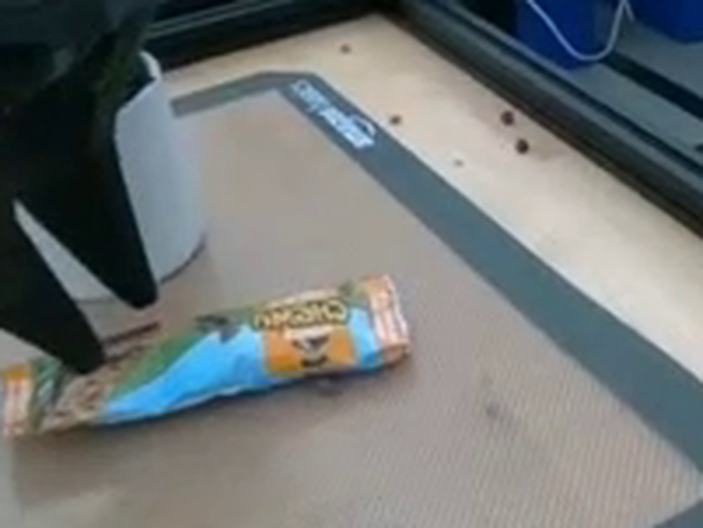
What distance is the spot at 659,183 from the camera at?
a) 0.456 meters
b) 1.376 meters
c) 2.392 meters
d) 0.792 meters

a

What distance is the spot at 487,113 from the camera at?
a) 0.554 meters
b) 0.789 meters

a

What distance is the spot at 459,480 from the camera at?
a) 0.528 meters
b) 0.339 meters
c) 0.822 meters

b

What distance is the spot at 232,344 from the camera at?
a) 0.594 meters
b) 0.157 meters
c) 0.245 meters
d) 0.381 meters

d

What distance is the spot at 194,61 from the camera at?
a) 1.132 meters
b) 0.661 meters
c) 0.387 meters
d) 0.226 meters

b

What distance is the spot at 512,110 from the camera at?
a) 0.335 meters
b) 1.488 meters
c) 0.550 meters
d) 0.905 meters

c

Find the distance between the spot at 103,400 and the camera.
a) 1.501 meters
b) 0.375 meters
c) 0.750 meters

b

